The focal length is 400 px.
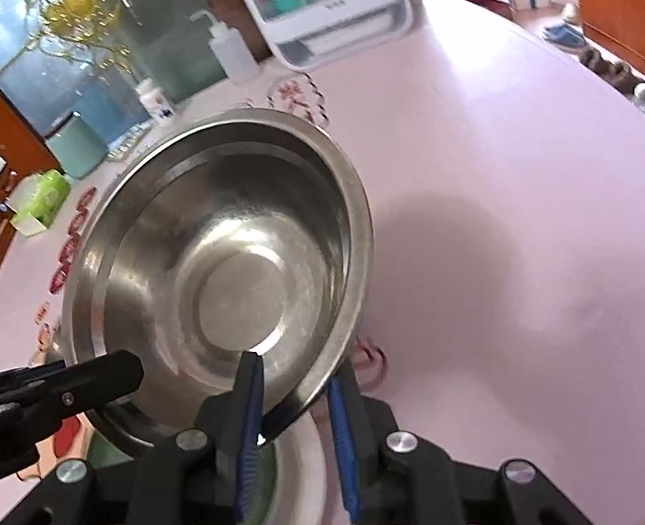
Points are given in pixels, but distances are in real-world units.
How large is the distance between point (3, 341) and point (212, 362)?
60.7 centimetres

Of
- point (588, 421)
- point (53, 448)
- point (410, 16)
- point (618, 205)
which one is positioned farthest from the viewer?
point (410, 16)

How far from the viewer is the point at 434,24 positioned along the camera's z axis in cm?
59.9

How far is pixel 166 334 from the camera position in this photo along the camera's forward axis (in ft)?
0.614

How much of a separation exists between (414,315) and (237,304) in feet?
0.558

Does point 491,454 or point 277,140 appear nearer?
point 277,140

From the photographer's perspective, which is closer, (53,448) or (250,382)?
(250,382)

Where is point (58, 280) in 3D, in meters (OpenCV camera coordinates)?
(-0.430, 0.030, 0.543)

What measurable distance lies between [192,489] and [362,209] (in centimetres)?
9.4

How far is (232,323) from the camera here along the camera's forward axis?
0.598 feet

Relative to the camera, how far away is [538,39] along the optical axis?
477 millimetres

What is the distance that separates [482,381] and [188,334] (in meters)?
0.202

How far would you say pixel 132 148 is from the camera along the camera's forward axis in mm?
721

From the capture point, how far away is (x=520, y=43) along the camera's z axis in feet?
1.586

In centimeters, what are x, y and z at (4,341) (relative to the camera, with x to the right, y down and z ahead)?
(-54.3, 13.9, 50.9)

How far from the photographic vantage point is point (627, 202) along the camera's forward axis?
28.6 centimetres

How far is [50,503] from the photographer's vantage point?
0.050 meters

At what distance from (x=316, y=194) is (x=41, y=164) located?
992 millimetres

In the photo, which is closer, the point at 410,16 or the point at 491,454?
the point at 491,454

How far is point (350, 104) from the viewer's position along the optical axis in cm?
52.1

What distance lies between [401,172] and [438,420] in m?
0.257

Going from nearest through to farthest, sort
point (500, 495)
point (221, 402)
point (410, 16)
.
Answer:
1. point (500, 495)
2. point (221, 402)
3. point (410, 16)

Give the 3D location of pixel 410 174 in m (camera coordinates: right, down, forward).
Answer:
(0.093, -0.092, 0.402)
